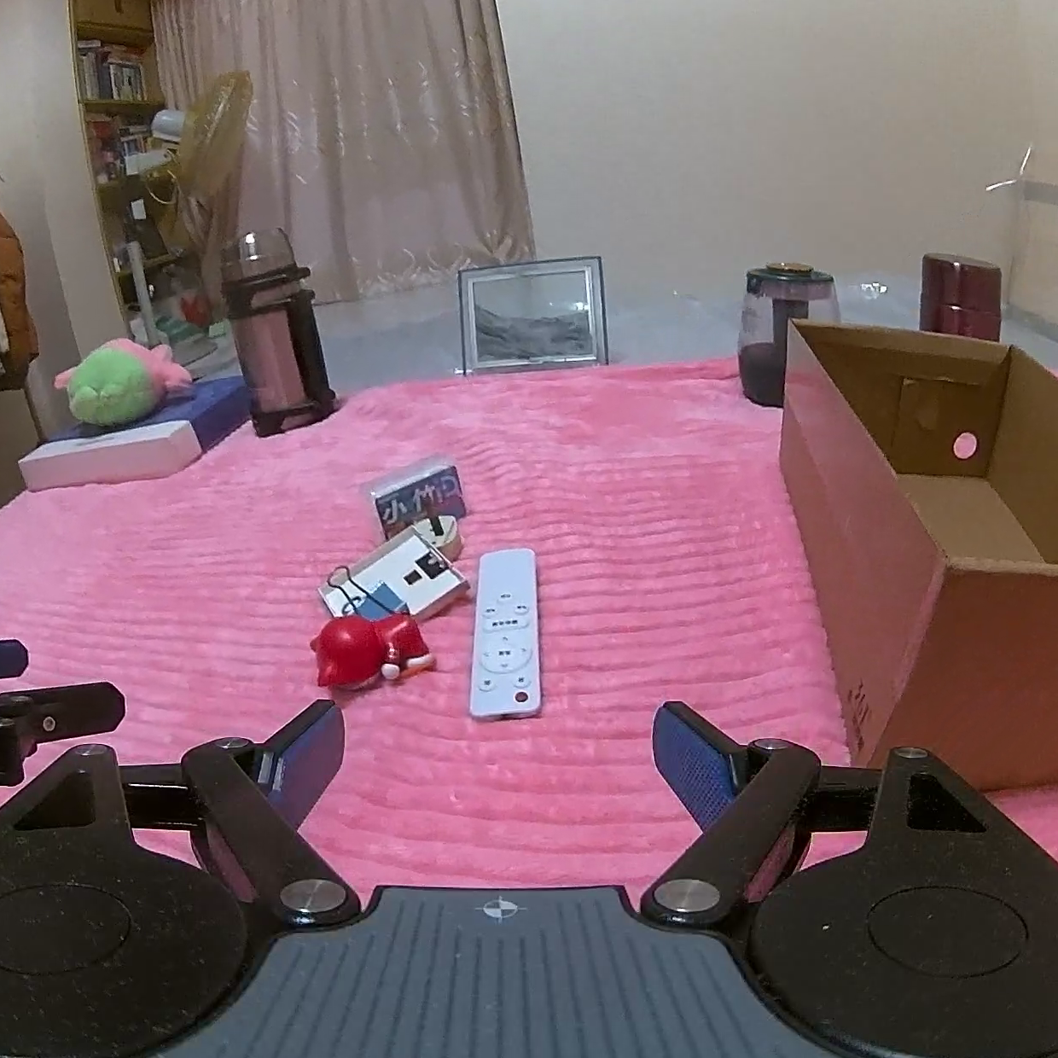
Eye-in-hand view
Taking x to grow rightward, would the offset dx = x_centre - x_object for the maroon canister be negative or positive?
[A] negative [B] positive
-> A
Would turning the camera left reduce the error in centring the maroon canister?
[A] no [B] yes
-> A
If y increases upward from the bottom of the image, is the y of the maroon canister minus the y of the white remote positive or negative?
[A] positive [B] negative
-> A
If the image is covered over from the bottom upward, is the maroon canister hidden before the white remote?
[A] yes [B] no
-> B
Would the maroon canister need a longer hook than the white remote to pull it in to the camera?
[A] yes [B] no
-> A
